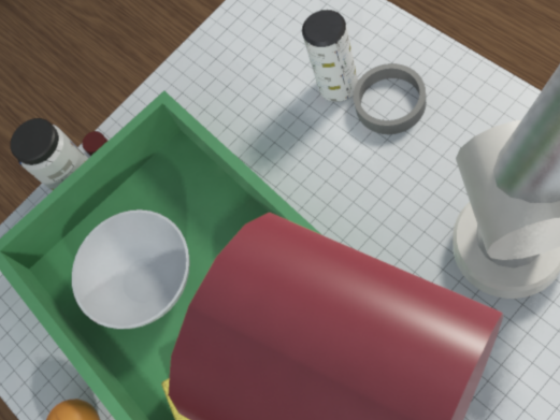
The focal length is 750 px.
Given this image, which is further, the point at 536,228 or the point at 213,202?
the point at 213,202

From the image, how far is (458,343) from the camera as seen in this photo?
0.901 feet

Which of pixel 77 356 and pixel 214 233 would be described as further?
pixel 214 233

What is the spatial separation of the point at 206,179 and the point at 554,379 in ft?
1.56

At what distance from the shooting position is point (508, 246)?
0.70 meters

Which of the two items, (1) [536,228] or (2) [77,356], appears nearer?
(1) [536,228]

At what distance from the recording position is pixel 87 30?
2045 mm

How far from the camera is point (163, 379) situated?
88.4cm

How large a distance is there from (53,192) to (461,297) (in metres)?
0.73

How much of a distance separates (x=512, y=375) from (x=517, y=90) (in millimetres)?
354

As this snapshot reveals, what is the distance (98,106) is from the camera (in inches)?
76.23

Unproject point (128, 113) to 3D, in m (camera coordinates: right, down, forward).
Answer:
(-0.213, -0.136, 1.047)

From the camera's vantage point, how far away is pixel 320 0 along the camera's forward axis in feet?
3.46

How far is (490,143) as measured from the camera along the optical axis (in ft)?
2.29

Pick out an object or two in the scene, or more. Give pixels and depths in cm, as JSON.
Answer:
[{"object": "bowl", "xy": [130, 270], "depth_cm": 94.4}, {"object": "can", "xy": [330, 54], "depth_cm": 88.0}, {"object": "jar", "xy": [45, 151], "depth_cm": 89.1}]

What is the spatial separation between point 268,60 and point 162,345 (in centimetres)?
41.2

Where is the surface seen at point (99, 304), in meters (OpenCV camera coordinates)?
(-0.220, 0.115, 0.911)

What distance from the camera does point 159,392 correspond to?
87.9 centimetres
